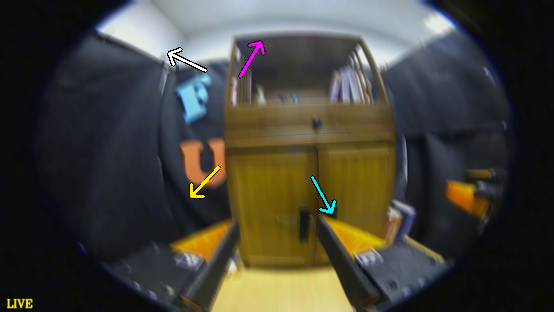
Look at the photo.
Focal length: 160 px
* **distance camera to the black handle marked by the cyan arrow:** 16.7 inches
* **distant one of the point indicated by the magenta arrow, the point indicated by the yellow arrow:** the point indicated by the yellow arrow
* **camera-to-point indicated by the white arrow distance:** 30.8 inches
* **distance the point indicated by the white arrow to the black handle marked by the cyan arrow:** 62.6 inches
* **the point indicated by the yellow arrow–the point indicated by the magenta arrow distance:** 39.7 inches
